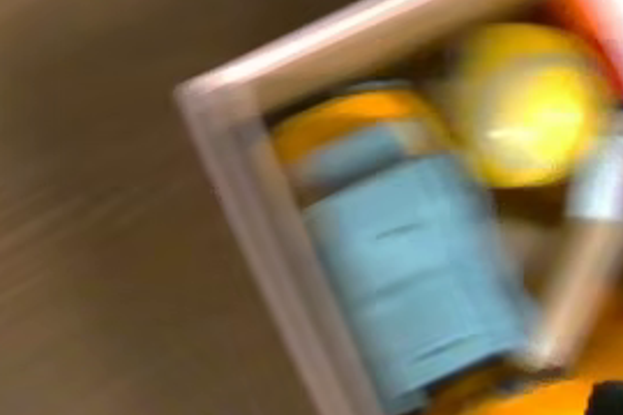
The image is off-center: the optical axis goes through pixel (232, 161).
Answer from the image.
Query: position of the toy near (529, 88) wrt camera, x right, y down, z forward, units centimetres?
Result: 9.6, -2.3, 24.1
